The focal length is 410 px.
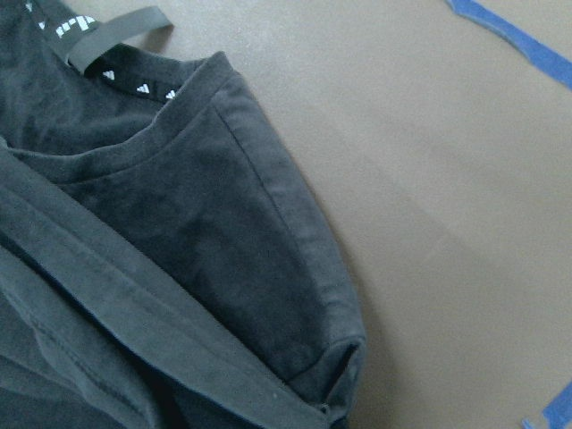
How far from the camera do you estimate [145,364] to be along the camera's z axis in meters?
0.177

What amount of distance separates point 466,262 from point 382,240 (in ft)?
0.123

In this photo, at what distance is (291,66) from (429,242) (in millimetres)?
109

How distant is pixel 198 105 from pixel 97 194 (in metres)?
0.070

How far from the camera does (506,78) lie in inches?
7.31

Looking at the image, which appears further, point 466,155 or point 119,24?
point 119,24

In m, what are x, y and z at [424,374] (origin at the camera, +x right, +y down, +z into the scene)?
(0.061, 0.071, 0.182)

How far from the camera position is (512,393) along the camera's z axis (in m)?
0.173

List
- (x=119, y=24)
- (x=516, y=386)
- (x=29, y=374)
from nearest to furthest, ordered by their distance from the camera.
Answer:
(x=516, y=386), (x=29, y=374), (x=119, y=24)

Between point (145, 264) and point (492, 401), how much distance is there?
0.163 meters

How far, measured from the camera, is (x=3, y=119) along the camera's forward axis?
0.749 feet

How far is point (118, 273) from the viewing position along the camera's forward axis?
18.4 cm

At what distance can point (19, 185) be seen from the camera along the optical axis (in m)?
0.201

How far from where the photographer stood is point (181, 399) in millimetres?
178

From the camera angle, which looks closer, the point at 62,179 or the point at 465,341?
the point at 465,341

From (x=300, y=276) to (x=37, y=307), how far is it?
0.388 ft

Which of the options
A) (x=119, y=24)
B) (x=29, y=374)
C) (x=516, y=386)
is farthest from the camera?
(x=119, y=24)

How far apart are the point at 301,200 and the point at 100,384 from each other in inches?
4.72

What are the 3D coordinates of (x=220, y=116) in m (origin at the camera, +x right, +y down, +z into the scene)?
(-0.034, -0.048, 0.207)

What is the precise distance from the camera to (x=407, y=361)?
0.184 meters

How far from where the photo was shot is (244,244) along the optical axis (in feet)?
0.654

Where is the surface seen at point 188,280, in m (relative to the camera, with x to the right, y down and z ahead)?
(-0.048, 0.033, 0.202)

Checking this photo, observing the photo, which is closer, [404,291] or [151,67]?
[404,291]
